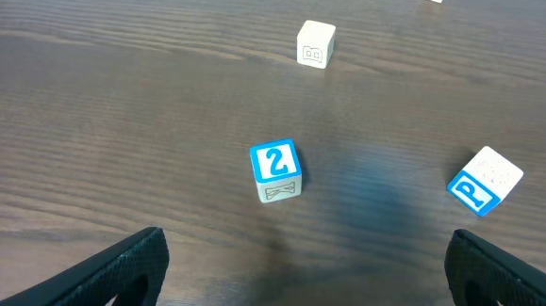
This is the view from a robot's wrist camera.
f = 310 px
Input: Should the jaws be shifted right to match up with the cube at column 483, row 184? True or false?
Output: True.
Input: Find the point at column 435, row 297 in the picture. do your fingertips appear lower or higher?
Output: Higher.
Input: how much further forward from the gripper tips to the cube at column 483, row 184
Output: Approx. 94 mm.
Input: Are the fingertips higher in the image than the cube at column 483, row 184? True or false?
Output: False.
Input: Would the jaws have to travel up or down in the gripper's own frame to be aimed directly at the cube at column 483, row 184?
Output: Down.
